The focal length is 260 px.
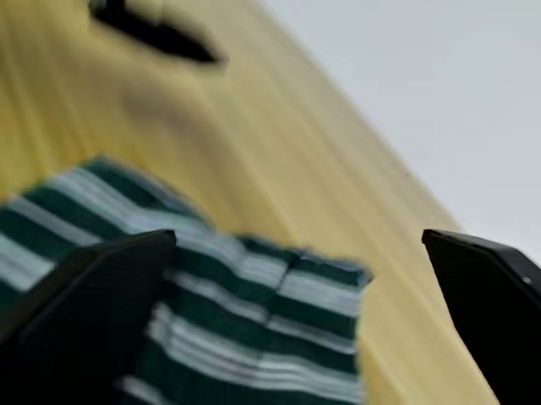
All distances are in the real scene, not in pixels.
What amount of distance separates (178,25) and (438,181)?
57.4 centimetres

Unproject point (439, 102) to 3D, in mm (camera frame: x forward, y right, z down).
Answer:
(532, 341, -235)

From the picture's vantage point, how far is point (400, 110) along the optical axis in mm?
579

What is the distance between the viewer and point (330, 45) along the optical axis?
2.017 ft

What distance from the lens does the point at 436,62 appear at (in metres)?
0.518

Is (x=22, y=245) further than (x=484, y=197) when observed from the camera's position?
No

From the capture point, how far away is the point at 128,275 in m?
0.072

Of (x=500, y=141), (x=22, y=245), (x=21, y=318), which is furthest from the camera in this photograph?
(x=500, y=141)

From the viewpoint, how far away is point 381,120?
606 millimetres

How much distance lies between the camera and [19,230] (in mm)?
113

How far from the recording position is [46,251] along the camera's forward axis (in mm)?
115

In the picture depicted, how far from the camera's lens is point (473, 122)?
50.4 centimetres

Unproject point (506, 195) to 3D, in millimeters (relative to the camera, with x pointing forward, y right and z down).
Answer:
(495, 450, -39)

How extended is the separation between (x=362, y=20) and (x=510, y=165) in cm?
43.2

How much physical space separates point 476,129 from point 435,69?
0.146m

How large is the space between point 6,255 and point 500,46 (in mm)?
705

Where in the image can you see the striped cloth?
[254, 321]
